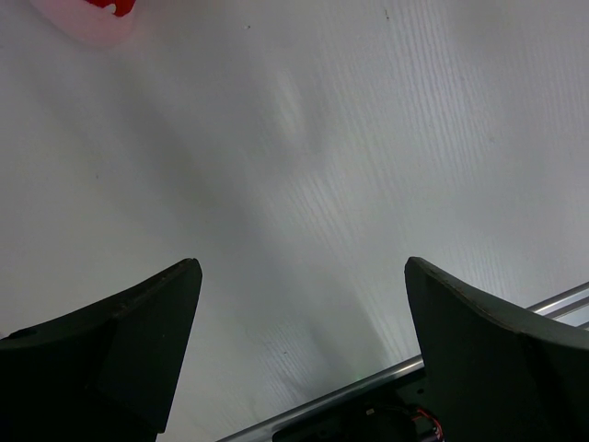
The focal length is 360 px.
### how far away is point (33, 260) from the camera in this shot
~0.254 m.

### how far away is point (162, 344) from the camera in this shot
~0.110 m.

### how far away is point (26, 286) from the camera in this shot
~0.261 m.

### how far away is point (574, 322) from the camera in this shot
~0.334 m.

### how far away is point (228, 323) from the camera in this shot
~0.293 m.

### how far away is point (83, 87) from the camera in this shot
~0.216 m.

